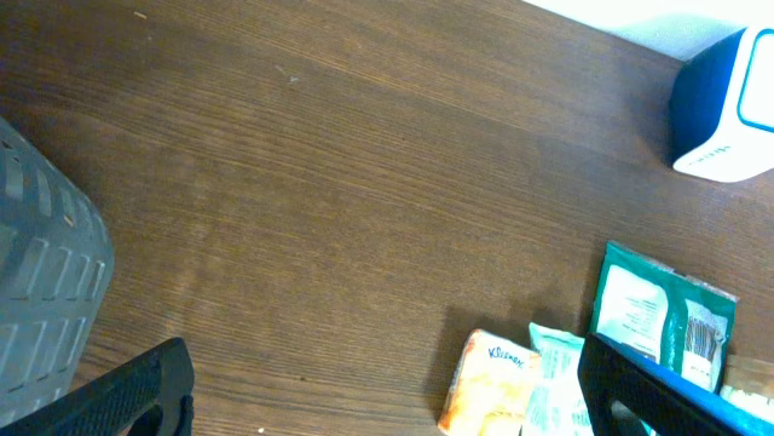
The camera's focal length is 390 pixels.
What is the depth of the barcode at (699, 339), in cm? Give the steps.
Actual size ≈ 2.9 cm
Opposite edges: (694, 353), (706, 323)
Apparent size = sqrt((706 - 694)^2 + (353 - 323)^2) = 32 px
Distance = focal length * actual size / apparent size = 390 * 2.9 / 32 = 35.3 cm
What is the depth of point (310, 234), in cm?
30.1
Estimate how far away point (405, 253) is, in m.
0.32
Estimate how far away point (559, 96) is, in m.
0.39
